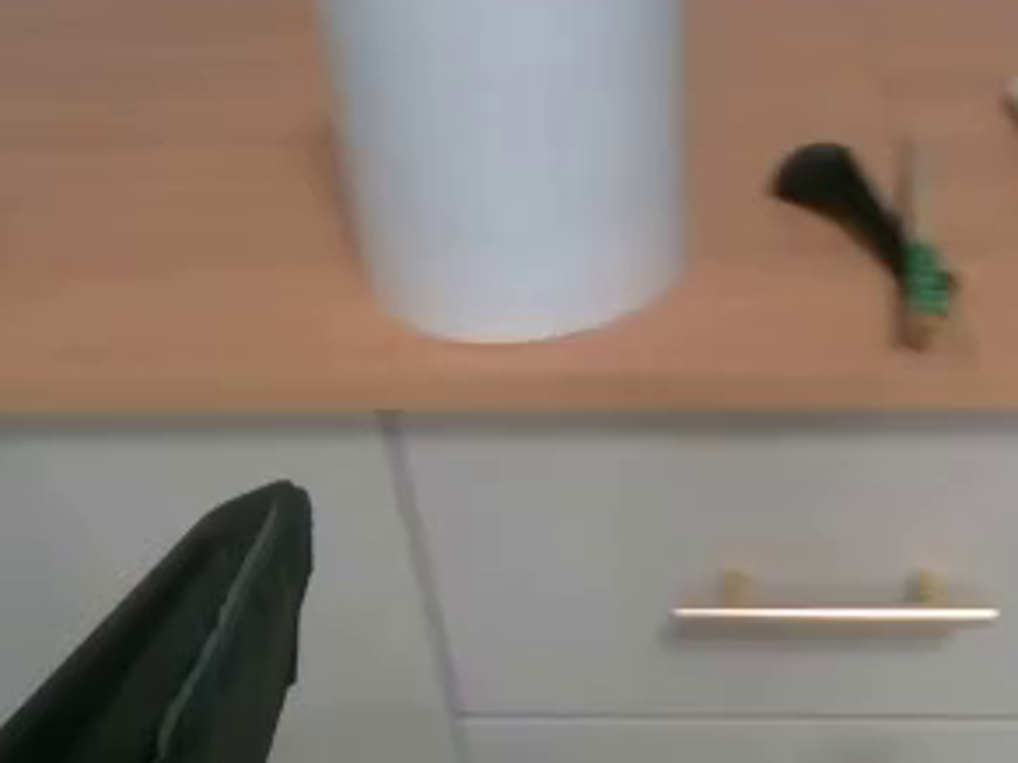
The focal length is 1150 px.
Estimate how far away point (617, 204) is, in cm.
45.1
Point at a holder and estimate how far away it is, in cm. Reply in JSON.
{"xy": [495, 117], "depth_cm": 40.6}
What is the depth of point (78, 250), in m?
0.534
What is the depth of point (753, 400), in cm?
46.1
